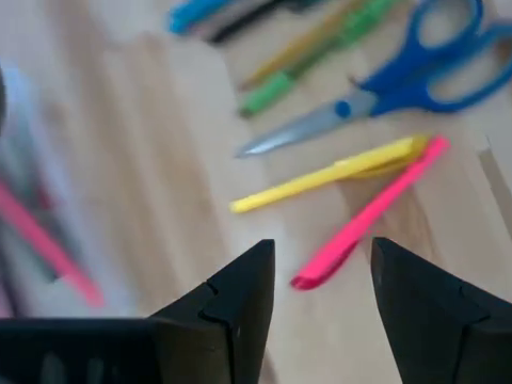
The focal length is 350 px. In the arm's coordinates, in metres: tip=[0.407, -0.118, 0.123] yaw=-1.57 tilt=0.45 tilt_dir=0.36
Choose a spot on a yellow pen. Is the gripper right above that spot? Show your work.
Yellow pen: pixel (330, 174)
Where the gripper would land: (340, 237)
Error right in the image ≈ -0.006 m
Error up in the image ≈ 0.042 m
Image right, in the arm's axes = (cos(yaw), sin(yaw)) = (cos(-1.57), sin(-1.57)) = (0.001, -1.000)
Image up, in the arm's axes = (-sin(yaw), cos(yaw)) = (1.000, 0.001)
Move = error right × image right + error up × image up = -0.006 × (0.001, -1.000) + 0.042 × (1.000, 0.001) = (0.042, 0.006) m
New position = tip + move = (0.407, -0.118) + (0.042, 0.006) = (0.449, -0.112) m
Distance to move = √(0.042² + 0.006²) = 0.042 m
Lined up (within 0.02 m)? 0.042 ≥ 0.02, so no
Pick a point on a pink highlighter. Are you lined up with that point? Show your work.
Pink highlighter: pixel (369, 213)
Where the gripper would land: (340, 237)
Error right in the image ≈ 0.019 m
Error up in the image ≈ 0.016 m
Image right, in the arm's axes = (cos(yaw), sin(yaw)) = (cos(-1.57), sin(-1.57)) = (0.001, -1.000)
Image up, in the arm's axes = (-sin(yaw), cos(yaw)) = (1.000, 0.001)
Move = error right × image right + error up × image up = 0.019 × (0.001, -1.000) + 0.016 × (1.000, 0.001) = (0.016, -0.019) m
New position = tip + move = (0.407, -0.118) + (0.016, -0.019) = (0.423, -0.137) m
Distance to move = √(0.016² + (-0.019)²) = 0.025 m
Lined up (within 0.02 m)? 0.025 ≥ 0.02, so no
